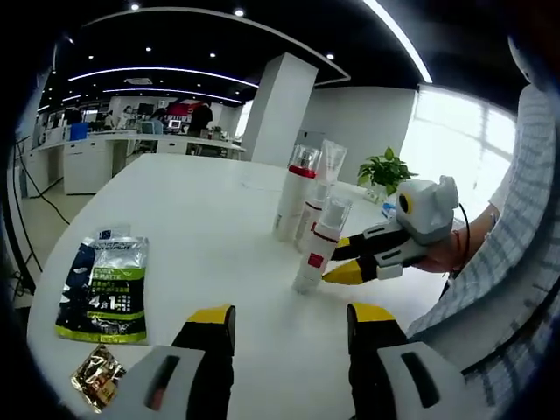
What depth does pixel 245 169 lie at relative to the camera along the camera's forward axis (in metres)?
0.845

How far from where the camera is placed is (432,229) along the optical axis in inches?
6.26

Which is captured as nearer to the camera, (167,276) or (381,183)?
(167,276)

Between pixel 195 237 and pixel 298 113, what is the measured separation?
2.897 m

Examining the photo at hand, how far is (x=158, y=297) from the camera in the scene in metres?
0.136

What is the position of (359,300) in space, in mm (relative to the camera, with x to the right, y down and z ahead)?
(96, 106, 219)

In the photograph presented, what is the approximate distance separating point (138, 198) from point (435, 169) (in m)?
2.499

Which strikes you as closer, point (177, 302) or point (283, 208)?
point (177, 302)

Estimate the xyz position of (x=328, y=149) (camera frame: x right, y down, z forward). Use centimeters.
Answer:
(6.9, -12.4, 29.5)

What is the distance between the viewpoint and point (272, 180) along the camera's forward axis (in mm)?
748

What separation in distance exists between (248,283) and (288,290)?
0.047 meters

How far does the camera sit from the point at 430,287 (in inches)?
11.31

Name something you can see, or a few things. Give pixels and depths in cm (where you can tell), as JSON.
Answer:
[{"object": "gold wrapper", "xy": [96, 376]}, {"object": "potted plant", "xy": [385, 172], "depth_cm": 99.0}, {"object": "green-and-dark sachet", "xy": [103, 289]}]

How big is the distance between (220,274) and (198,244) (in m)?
0.066

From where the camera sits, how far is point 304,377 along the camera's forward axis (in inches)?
4.36

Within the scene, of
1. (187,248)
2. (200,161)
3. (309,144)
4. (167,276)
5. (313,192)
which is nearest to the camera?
(167,276)

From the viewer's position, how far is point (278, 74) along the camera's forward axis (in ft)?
6.894

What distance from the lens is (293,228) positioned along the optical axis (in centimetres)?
30.7
